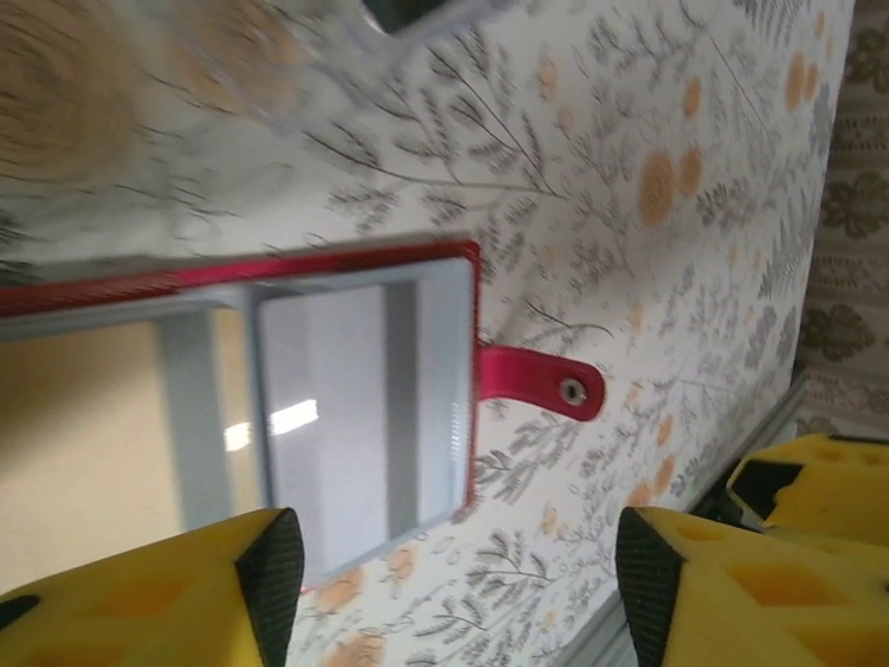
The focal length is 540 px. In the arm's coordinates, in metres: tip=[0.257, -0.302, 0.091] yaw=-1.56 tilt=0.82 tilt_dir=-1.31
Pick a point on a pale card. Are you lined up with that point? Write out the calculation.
Pale card: at (349, 403)
Going straight down, the gripper lands at: (270, 422)
Offset right in the image ~ 0.024 m
Offset up in the image ~ -0.002 m
Image right, in the arm's axes = (cos(yaw), sin(yaw)) = (cos(-1.56), sin(-1.56)) = (0.011, -1.000)
Image up, in the arm's axes = (-sin(yaw), cos(yaw)) = (1.000, 0.011)
Move = offset right * image right + offset up * image up = 0.024 * (0.011, -1.000) + (-0.002) * (1.000, 0.011) = (-0.002, -0.024) m
New position = tip + move = (0.257, -0.302) + (-0.002, -0.024) = (0.255, -0.326) m
Distance to move = sqrt((-0.002)**2 + (-0.024)**2) = 0.024 m
Lined up (within 0.02 m)? 0.024 >= 0.02, so no
